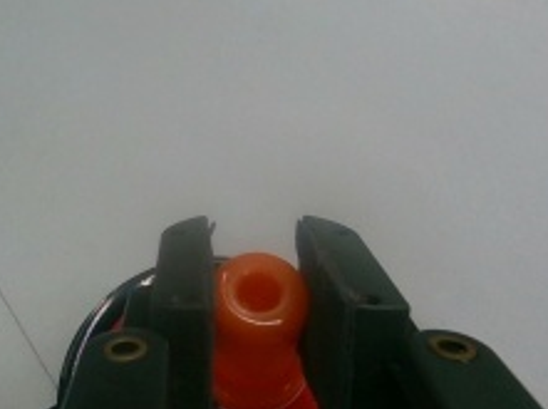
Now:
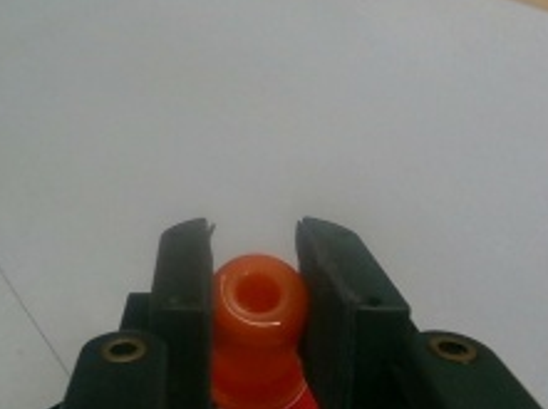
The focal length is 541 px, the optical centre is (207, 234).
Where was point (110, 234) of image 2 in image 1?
[83, 187]
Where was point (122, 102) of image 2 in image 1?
[105, 47]
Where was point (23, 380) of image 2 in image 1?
out of view
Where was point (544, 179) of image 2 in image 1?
out of view
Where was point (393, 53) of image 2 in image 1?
[400, 14]
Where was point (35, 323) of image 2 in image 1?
out of view
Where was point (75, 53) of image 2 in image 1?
out of view
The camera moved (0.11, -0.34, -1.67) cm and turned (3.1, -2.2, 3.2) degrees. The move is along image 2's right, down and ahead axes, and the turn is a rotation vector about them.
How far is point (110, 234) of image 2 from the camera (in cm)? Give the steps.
Match in image 1: (83, 187)
Lens distortion: small
Corrected for the turn = (83, 187) rotated by (-3.1, 2.2, -3.2) degrees = (103, 223)
Shift in y = 223 - 234 = -11 px
Pixels from centre = 223 - 234 = -11 px
Depth = (focal length * move down - pixels from centre * move ahead) / shift = (541 * (-0.34) - (-11) * (-1.67)) / (-11) = (-183.94 - 18.37) / (-11) = -202.31 / (-11) = 18.4 cm
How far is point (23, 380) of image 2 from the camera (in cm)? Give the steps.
Match in image 1: out of view, so can't triangulate
Depth ~ 15.4 cm
